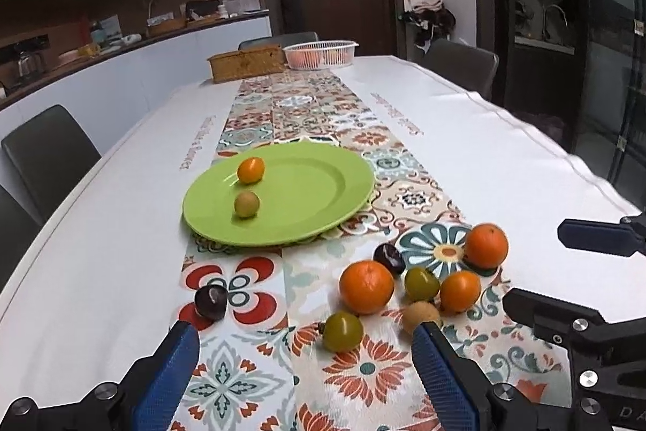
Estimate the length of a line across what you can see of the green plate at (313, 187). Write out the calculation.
Actual size ≈ 21.4 cm
Edge pixels: (183, 214), (372, 174)
Size in the image = √((372 − 183)² + (214 − 174)²) = 193 px
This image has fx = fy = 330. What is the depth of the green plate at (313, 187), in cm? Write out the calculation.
Distance = focal length × actual size / size in the image = 330 × 21.4 / 193 = 36.6 cm
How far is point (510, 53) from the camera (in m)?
1.500
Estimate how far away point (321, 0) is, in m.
1.976
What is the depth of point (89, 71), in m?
1.176
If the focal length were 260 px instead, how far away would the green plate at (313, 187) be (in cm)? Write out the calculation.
Distance = focal length × actual size / size in the image = 260 × 21.4 / 193 = 28.8 cm
